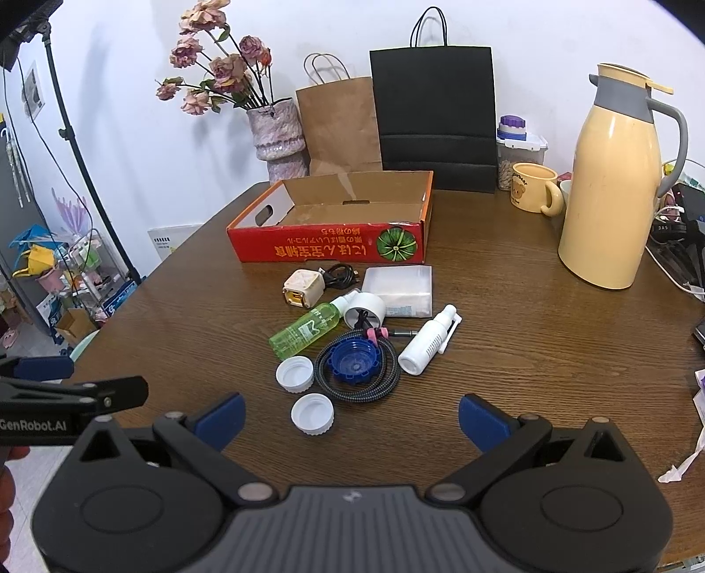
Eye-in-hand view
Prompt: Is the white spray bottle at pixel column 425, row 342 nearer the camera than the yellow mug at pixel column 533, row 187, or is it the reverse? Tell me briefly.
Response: Looks like the white spray bottle.

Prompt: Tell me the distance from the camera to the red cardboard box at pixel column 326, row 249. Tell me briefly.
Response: Estimated at 49.6 centimetres.

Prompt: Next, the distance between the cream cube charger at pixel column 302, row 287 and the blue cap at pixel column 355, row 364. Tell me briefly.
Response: My estimate is 14.0 centimetres.

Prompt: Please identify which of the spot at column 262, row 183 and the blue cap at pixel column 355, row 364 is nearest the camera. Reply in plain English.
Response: The blue cap at pixel column 355, row 364, by the look of it.

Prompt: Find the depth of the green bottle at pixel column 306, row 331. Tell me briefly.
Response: Its depth is about 37.1 centimetres.

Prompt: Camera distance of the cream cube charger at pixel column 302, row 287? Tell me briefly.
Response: Around 42.3 centimetres.

